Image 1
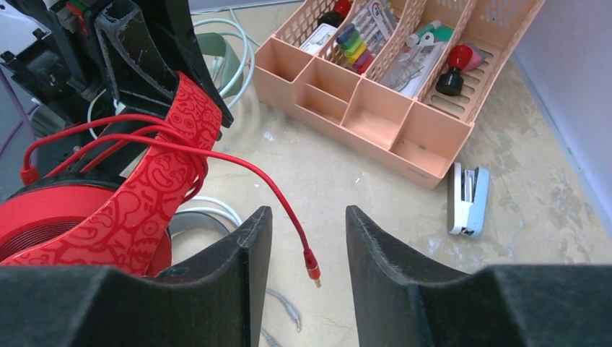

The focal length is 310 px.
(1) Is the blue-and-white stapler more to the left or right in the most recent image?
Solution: Right
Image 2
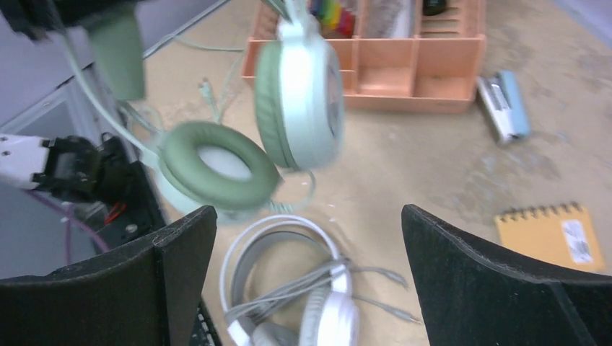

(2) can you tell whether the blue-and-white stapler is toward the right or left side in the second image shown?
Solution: Right
